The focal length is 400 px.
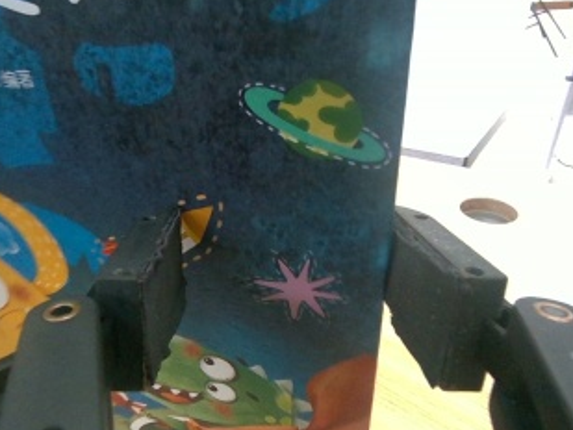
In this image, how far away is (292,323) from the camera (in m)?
0.102

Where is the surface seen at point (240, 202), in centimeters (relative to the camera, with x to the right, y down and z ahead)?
(-1.1, -0.3, 9.0)

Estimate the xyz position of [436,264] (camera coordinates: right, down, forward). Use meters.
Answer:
(0.027, 0.009, 0.077)

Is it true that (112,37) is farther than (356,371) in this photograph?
No

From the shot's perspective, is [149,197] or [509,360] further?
[149,197]

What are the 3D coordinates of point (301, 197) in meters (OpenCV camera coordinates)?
(0.003, -0.004, 0.087)

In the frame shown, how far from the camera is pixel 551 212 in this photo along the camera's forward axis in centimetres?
40.1

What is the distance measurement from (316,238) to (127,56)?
56 millimetres

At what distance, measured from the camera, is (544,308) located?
0.068 m

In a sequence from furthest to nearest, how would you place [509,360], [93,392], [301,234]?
[301,234] → [509,360] → [93,392]

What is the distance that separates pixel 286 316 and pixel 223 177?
3.8 cm

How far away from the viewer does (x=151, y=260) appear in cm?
7.3

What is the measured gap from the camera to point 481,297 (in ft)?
0.236

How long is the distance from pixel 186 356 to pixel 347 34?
10.4 cm

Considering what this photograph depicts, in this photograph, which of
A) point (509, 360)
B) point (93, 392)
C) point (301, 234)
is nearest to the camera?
point (93, 392)

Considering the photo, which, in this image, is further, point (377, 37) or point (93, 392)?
point (377, 37)

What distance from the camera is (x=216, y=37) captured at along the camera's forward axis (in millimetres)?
77

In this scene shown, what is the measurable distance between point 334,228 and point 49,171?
0.078 meters

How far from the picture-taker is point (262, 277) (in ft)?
0.319

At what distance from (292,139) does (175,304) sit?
0.044 metres

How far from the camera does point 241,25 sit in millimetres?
75

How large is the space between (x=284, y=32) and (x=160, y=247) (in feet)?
0.155

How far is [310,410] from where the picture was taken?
12.0cm
